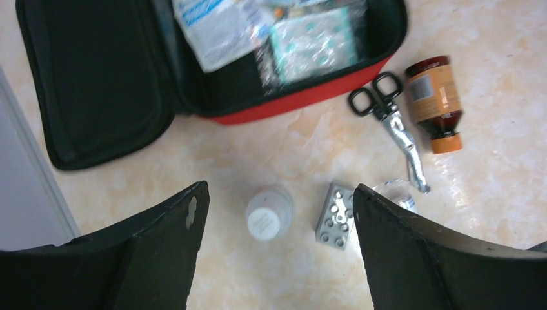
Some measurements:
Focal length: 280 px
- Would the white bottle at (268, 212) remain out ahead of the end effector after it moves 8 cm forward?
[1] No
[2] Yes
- 1
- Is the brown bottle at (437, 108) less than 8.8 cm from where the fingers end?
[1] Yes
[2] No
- 2
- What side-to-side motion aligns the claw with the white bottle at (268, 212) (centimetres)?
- left 0.8 cm
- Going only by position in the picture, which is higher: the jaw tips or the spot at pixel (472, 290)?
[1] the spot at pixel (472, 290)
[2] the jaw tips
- 2
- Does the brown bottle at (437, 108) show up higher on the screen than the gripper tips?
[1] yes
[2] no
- 1
